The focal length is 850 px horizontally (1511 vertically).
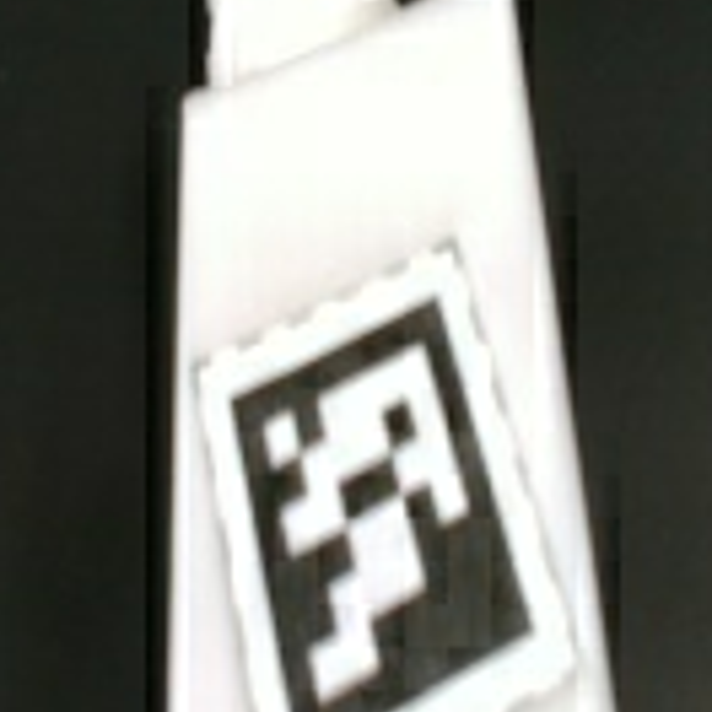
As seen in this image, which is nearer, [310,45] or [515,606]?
[515,606]

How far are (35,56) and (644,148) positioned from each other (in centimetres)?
9.5

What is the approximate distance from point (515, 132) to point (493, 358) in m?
0.015

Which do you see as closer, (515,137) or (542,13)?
(515,137)

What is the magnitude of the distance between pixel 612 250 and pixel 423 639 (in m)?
0.075

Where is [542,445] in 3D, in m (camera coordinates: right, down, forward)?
(0.016, 0.004, 0.073)

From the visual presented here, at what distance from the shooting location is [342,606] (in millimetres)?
67

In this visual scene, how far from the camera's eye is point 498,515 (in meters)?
0.071

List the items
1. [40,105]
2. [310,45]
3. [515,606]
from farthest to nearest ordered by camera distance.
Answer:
[40,105] → [310,45] → [515,606]

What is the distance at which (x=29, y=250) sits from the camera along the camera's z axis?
0.117 metres

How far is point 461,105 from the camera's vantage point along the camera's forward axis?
0.085 metres

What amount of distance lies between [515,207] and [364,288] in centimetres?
1.5

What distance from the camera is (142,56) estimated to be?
131 mm

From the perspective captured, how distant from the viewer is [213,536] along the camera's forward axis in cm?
6.9

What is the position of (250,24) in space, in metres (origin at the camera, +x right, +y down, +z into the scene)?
(-0.012, -0.022, 0.099)

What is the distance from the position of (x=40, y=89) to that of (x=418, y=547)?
0.274ft

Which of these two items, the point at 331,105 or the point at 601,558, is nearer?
the point at 331,105

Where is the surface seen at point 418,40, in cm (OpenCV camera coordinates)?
(0.6, -1.8, 8.8)

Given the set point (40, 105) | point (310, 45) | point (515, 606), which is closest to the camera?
point (515, 606)

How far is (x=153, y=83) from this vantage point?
0.425 feet

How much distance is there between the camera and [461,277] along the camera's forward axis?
0.258 ft

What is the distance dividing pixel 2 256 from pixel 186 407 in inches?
2.17

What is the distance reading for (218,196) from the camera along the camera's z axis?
8.1 centimetres
